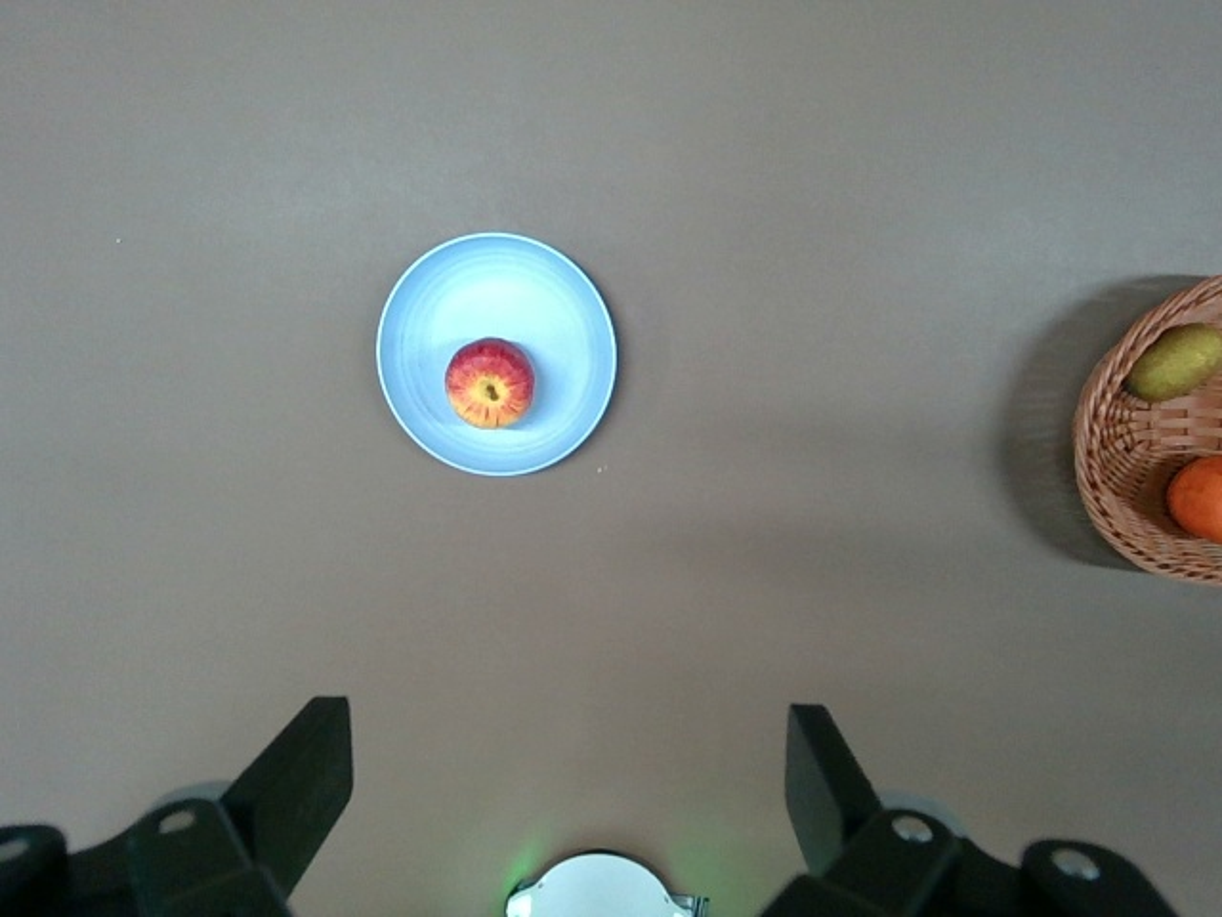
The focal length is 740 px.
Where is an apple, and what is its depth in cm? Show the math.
Pixel: (489, 373)
Edges: (489, 339), (489, 428)
Span in the image = 428 - 339 = 89 px
Actual span ~ 7.0 cm
Depth = focal length * actual span / span in the image = 740 * 7.0 / 89 = 58.2 cm
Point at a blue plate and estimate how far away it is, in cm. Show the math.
Pixel: (489, 285)
Edges: (496, 234), (496, 474)
Span in the image = 474 - 234 = 240 px
Actual span ~ 19.8 cm
Depth = focal length * actual span / span in the image = 740 * 19.8 / 240 = 61.0 cm
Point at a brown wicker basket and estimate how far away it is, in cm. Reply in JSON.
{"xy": [1131, 444], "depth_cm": 60.4}
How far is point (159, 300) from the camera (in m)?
0.636
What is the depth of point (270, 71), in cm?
59.4
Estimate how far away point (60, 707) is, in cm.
72.4
